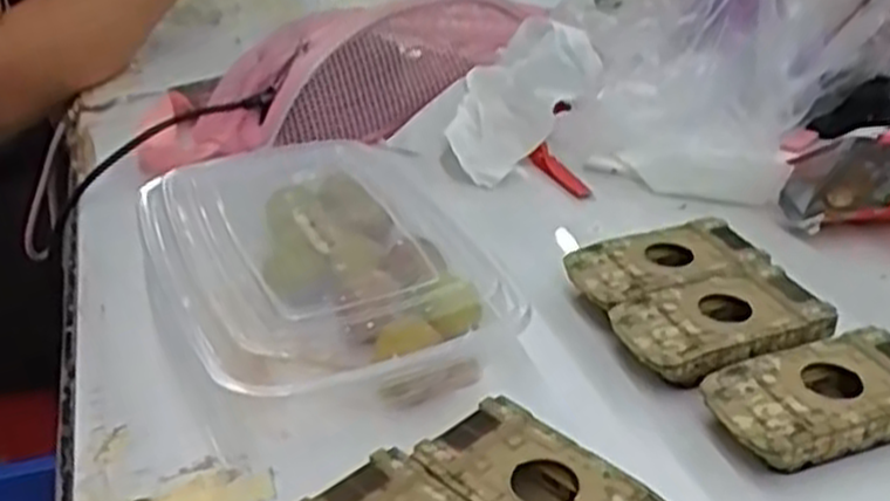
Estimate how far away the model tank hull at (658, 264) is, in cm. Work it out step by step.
Endpoints: (572, 284), (749, 242)
Actual size ≈ 9.3 cm
Size in pixels = √((749 - 572)² + (284 - 242)²) = 182 px
Focal length ≈ 940 px
Depth = focal length × actual size / size in pixels = 940 × 9.3 / 182 = 48.0 cm
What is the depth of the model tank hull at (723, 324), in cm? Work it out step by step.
Endpoints: (631, 353), (807, 293)
Actual size ≈ 8.6 cm
Size in pixels = √((807 - 631)² + (353 - 293)²) = 186 px
Depth = focal length × actual size / size in pixels = 940 × 8.6 / 186 = 43.5 cm
